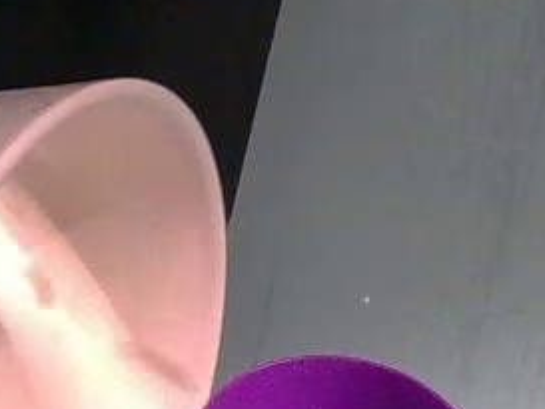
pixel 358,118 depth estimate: 75 cm.
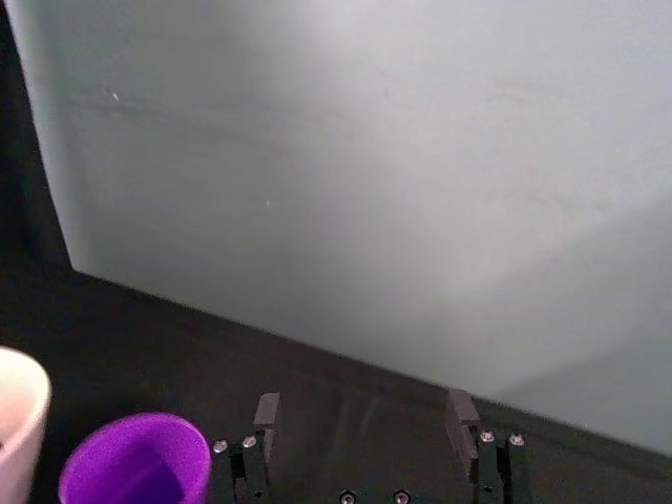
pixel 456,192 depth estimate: 63 cm.
